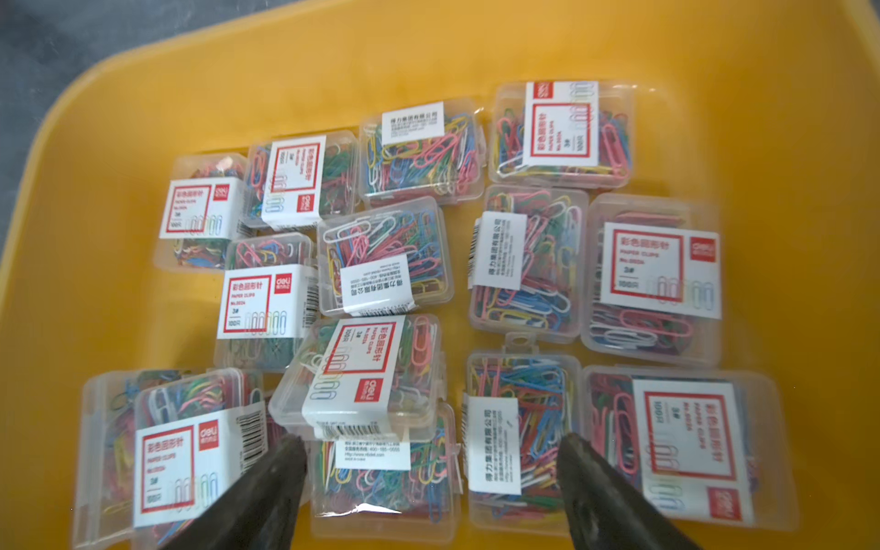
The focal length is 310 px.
**Question:** How does the arm need to move the fingertips, in the gripper frame, to reach the yellow box at (753, 77)? Roughly is fine.
**Answer:** Right by 134 mm; up by 99 mm; forward by 89 mm.

